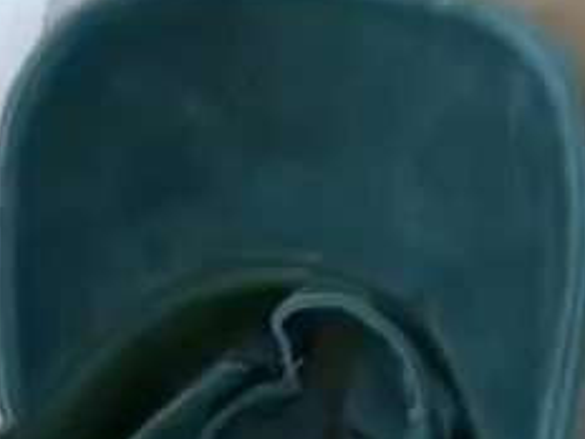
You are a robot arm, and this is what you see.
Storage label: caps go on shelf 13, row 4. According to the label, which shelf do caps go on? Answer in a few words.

Shelf 13

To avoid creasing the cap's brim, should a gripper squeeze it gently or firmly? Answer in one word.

Gently

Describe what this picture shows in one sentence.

It is a blurry close-up of a dark teal cap, showing its wide curved brim and part of its inside edge.

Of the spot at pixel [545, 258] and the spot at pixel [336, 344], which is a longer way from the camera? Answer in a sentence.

Comparing how far the spot at pixel [545, 258] and the spot at pixel [336, 344] are from the camera, the farther is the spot at pixel [336, 344].

